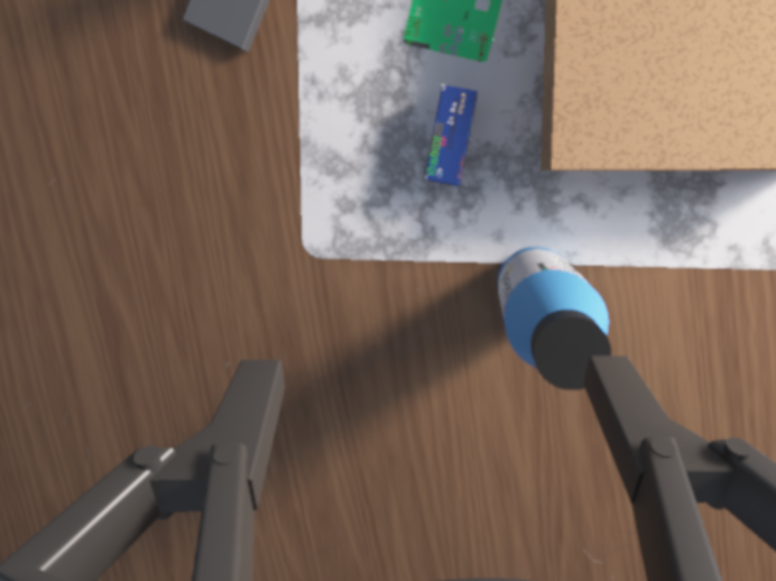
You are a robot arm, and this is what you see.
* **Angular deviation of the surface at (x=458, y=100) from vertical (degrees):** 90
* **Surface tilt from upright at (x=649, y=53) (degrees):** 90
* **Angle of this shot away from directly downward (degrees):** 14
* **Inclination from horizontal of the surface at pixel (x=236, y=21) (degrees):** 0
